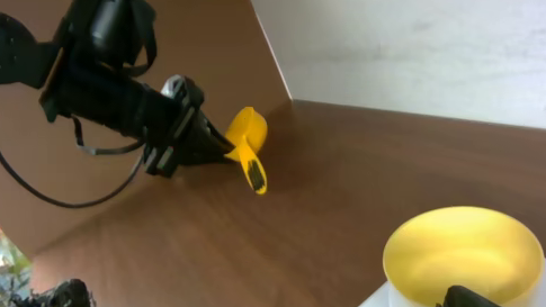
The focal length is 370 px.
I want to know how far the spot at 470,173 is from the camera.
A. 110 cm B. 52 cm
B
I want to know how far the spot at 479,129 is from the camera.
A. 86 cm B. 60 cm C. 123 cm D. 175 cm
B
I want to know how far the spot at 512,195 is from the camera.
A. 409 cm B. 94 cm C. 45 cm D. 196 cm
C
I want to know how far the spot at 447,177 is from the camera.
A. 53 cm B. 28 cm C. 15 cm
A
